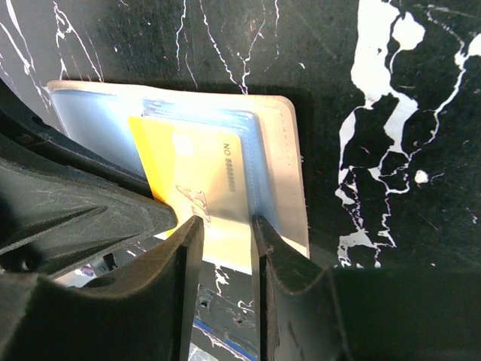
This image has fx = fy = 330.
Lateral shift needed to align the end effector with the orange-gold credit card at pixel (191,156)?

left: 0.5 in

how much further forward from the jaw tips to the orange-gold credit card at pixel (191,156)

0.7 in

